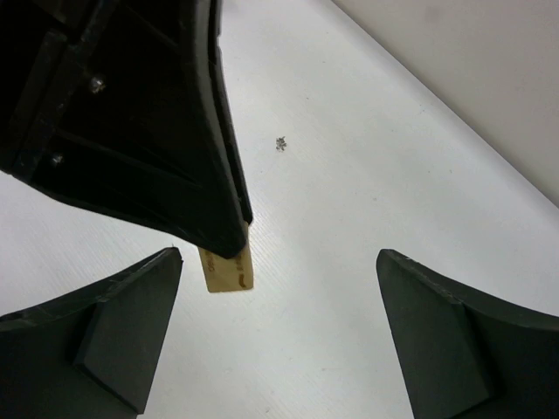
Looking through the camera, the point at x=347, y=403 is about 34.2 centimetres away.
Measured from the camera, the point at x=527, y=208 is 47.0 centimetres away.
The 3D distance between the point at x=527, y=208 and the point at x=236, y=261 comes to 49.0 centimetres.
